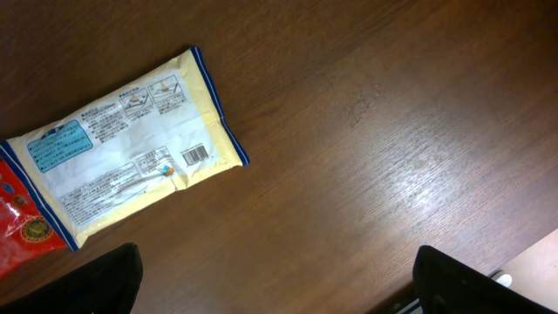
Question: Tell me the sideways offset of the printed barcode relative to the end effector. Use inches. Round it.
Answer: 4 to the left

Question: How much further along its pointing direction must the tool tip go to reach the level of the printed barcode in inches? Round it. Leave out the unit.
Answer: 8

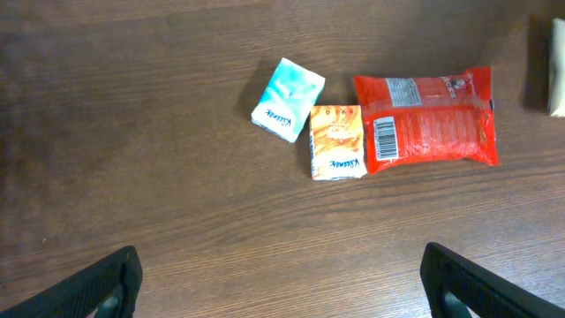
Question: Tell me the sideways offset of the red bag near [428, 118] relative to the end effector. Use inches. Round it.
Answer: 6 to the right

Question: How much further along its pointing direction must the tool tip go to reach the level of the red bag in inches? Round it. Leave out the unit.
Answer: 8

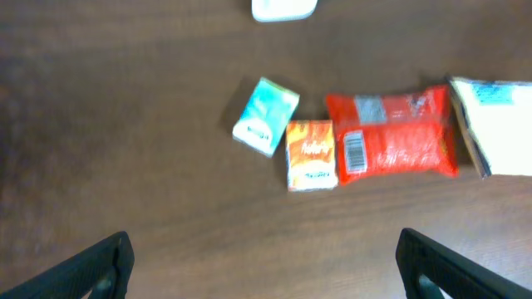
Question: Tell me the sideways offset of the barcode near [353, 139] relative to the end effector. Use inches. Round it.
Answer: 4 to the right

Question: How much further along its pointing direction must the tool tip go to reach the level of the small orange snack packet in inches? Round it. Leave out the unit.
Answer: 8

